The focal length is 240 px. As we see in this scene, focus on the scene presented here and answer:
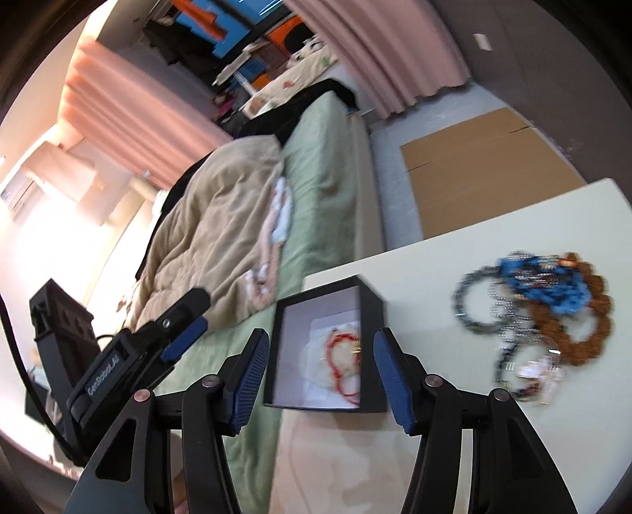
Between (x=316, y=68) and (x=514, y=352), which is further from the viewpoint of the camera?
(x=316, y=68)

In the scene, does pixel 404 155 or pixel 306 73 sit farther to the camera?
pixel 306 73

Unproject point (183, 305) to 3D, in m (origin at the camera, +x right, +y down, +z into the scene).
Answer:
(-0.088, 0.021, 0.139)

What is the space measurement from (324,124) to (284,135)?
203 mm

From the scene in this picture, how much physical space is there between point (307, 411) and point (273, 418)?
0.208 feet

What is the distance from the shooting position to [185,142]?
1518 mm

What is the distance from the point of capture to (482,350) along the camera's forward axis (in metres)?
0.159

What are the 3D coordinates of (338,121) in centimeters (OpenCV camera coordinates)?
(7.3, -58.1, 80.7)

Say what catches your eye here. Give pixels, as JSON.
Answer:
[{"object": "red bracelet", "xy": [342, 356]}]

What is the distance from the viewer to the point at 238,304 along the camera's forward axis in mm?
392

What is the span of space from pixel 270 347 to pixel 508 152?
3.438 ft

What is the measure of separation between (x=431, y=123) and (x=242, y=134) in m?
0.981

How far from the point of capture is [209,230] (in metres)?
0.528

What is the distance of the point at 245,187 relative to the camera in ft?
1.836

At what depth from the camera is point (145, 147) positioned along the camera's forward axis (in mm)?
1480

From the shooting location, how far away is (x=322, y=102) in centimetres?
85.4

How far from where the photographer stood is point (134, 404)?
0.055 meters

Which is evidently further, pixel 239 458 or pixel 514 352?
pixel 239 458
